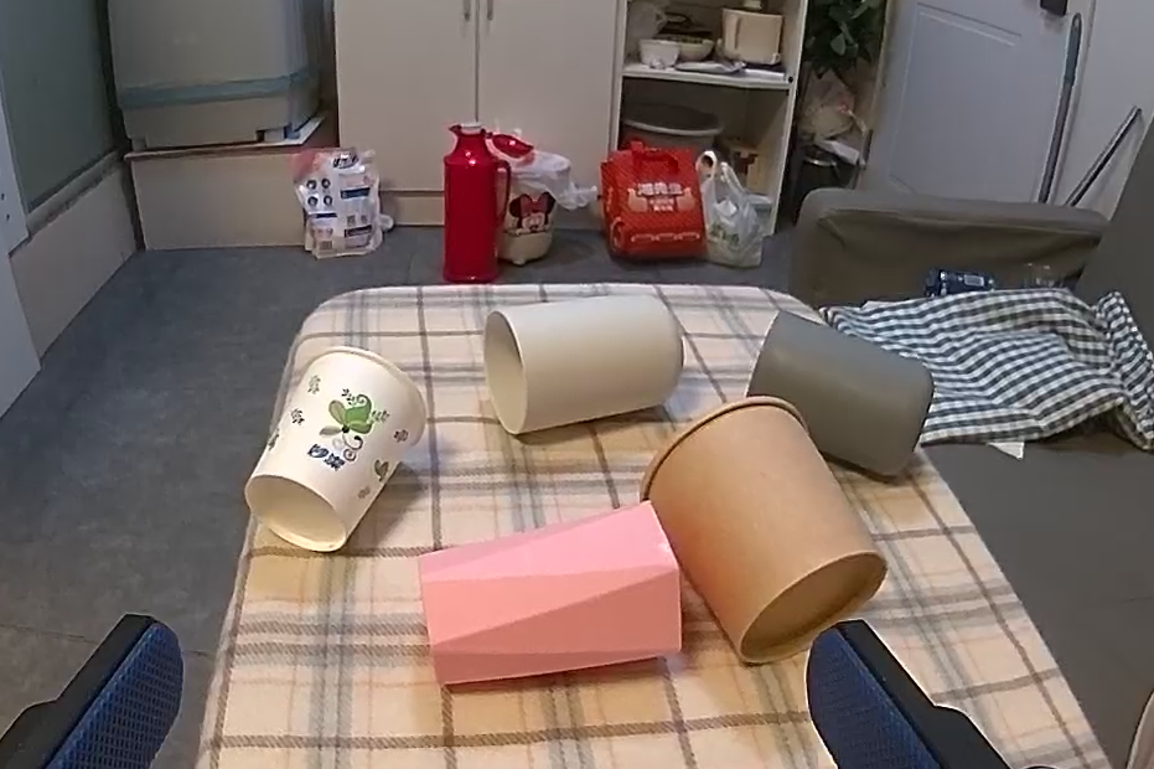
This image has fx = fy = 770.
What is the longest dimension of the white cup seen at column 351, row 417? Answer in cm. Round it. around 10 centimetres
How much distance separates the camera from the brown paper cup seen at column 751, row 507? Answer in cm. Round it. 30 centimetres or so.
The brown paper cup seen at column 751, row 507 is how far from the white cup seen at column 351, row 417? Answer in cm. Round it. Straight line: 19 centimetres.
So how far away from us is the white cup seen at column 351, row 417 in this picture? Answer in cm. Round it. Around 36 centimetres.
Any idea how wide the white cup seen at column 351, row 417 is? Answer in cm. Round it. It measures about 6 centimetres.
